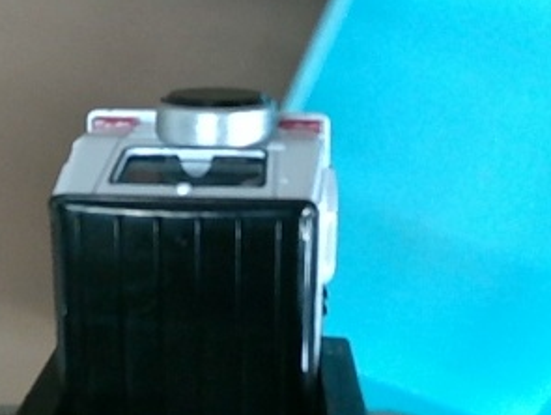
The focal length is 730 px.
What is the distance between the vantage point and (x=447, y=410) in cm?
46.5

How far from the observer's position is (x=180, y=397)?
12.8 cm

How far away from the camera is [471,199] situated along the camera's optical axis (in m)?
0.396

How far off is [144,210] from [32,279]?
348mm

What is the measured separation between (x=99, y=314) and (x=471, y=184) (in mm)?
301

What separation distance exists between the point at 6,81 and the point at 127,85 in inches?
2.61

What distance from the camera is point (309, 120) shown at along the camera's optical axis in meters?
0.154

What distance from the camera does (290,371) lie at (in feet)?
0.415

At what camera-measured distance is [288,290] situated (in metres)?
0.122

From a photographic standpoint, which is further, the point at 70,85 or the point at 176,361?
the point at 70,85

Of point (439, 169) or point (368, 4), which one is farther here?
point (439, 169)

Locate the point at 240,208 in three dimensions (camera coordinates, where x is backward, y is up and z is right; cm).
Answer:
(-11.8, 0.0, -0.6)

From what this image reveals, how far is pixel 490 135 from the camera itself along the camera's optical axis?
0.378 meters

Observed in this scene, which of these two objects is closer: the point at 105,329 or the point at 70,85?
the point at 105,329

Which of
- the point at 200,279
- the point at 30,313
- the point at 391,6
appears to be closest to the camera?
the point at 200,279

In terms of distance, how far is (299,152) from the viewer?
0.435 ft

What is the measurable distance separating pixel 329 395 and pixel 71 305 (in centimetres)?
4.9

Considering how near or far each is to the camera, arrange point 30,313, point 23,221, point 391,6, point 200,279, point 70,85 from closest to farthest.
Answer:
point 200,279 → point 391,6 → point 70,85 → point 23,221 → point 30,313

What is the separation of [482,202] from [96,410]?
306 mm

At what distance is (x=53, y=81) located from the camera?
37.6 centimetres

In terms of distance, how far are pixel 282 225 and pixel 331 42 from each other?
10.09 inches

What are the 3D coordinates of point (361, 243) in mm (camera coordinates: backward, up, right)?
(-414, -20, 48)

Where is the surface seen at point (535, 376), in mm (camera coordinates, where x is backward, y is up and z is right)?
(-453, -100, 156)
